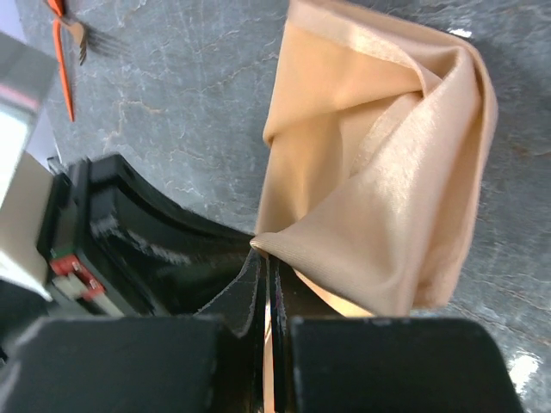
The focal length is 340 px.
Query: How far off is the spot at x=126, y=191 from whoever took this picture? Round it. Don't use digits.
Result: Fourteen centimetres
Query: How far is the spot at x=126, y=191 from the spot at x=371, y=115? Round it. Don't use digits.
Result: Eleven centimetres
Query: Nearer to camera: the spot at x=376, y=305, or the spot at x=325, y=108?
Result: The spot at x=376, y=305
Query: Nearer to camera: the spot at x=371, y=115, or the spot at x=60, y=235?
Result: The spot at x=60, y=235
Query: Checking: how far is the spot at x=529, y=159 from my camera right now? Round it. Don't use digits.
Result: Eleven centimetres
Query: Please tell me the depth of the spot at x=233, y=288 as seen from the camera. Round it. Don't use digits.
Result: Ten centimetres
